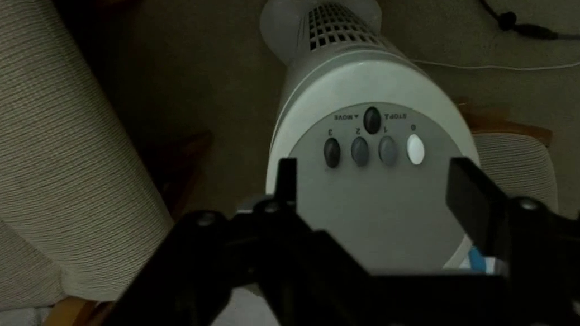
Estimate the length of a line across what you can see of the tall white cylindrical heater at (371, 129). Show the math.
True size ≈ 12.4 cm
Edges: (273, 133), (467, 126)
Apparent size = sqrt((467 - 273)^2 + (133 - 126)^2) = 194 px
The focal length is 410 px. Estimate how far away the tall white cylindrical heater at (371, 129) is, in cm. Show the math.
Distance = focal length * true size / apparent size = 410 * 12.4 / 194 = 26.2 cm
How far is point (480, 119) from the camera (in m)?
0.825
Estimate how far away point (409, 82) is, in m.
0.259
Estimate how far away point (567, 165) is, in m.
1.055
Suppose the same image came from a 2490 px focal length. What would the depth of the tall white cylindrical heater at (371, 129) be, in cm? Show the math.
Distance = focal length * true size / apparent size = 2490 * 12.4 / 194 = 159.2 cm
